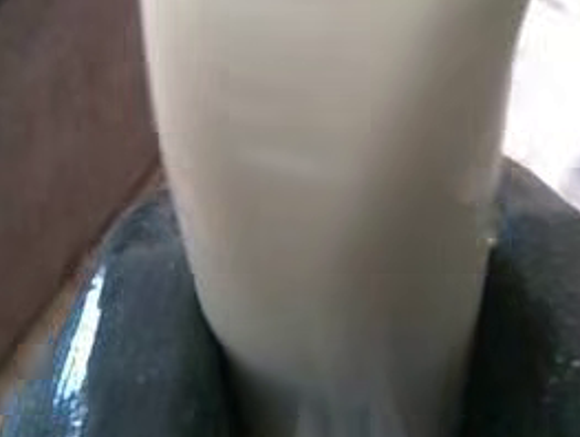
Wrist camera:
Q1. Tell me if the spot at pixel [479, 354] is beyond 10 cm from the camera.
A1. No

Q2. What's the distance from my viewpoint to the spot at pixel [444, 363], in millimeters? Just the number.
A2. 67

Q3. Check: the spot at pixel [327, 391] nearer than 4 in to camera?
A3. Yes

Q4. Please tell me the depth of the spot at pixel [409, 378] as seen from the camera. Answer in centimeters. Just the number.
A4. 6.6

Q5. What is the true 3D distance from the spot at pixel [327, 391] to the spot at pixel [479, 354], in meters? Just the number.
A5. 0.013

